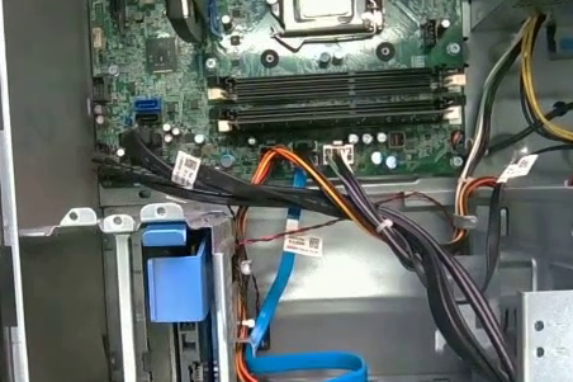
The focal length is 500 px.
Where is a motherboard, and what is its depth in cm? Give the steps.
Pixel: (251, 31)
Opposite edges: (91, 44), (463, 44)
Apparent size = 463 - 91 = 372 px
Actual size ~ 24.5 cm
Distance = focal length * actual size / apparent size = 500 * 24.5 / 372 = 32.9 cm
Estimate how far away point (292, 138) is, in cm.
32.9
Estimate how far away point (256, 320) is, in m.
0.299
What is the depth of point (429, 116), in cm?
31.6
